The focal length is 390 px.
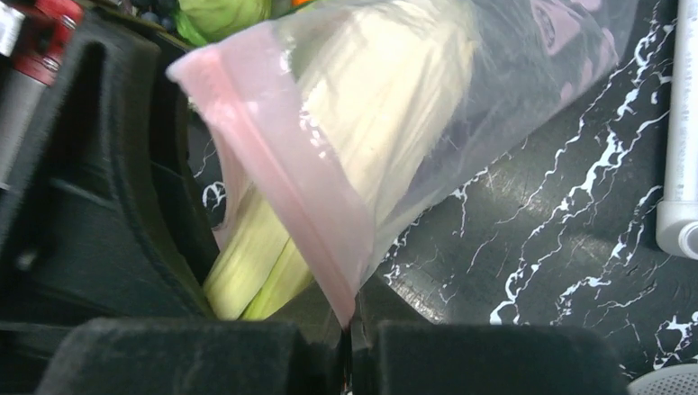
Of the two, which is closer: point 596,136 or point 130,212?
point 130,212

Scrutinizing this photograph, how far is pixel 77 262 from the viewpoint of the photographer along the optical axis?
104 mm

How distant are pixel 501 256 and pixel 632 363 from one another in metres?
0.160

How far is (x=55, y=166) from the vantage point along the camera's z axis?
89mm

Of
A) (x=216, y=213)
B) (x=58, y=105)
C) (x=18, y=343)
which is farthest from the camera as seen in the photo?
(x=216, y=213)

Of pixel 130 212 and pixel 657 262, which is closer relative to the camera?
pixel 130 212

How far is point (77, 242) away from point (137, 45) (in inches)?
2.12

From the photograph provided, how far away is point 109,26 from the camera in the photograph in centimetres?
8.1

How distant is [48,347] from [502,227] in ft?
1.256

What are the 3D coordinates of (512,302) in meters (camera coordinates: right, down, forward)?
(0.170, 0.109, 0.400)

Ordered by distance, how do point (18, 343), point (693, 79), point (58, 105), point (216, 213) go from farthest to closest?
1. point (216, 213)
2. point (693, 79)
3. point (18, 343)
4. point (58, 105)

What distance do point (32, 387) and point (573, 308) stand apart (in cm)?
42.5

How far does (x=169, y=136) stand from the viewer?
0.426 feet

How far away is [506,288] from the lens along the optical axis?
1.317ft

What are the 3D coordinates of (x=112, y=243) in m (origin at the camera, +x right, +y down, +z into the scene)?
(-0.063, 0.012, 0.103)

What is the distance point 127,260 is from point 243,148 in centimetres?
4.8

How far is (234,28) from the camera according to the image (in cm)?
39.4

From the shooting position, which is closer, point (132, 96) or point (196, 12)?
point (132, 96)

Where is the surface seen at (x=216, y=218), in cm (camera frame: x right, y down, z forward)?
(-16.1, 2.5, 47.8)

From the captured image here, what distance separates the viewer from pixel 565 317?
388 mm

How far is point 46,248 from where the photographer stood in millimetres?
100

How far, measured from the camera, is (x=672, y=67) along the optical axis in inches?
14.58

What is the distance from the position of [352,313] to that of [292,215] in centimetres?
2.8
